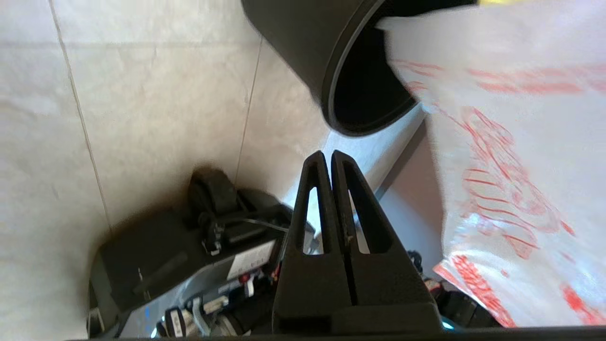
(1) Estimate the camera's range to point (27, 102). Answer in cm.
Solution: 42.9 centimetres.
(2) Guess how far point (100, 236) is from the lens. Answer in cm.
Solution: 67.8 centimetres.
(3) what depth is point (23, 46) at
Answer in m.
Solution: 0.385 metres.
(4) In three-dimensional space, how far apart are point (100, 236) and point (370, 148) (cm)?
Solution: 90.6 centimetres.
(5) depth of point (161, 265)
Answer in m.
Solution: 0.547 metres.
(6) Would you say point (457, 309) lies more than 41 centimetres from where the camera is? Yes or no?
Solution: Yes.
